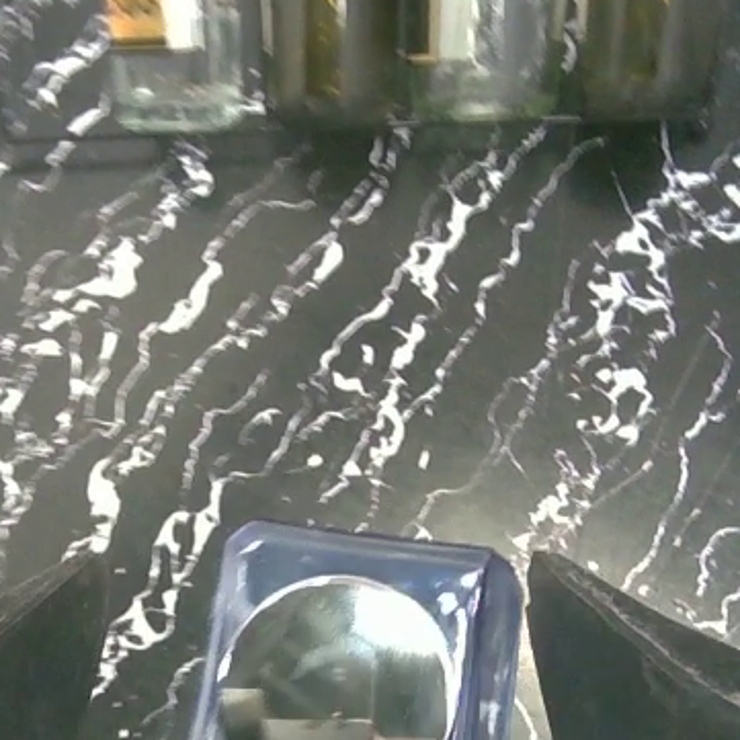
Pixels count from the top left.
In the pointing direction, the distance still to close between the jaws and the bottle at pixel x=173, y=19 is 38.3 cm.
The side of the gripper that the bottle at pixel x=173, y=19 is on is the left.
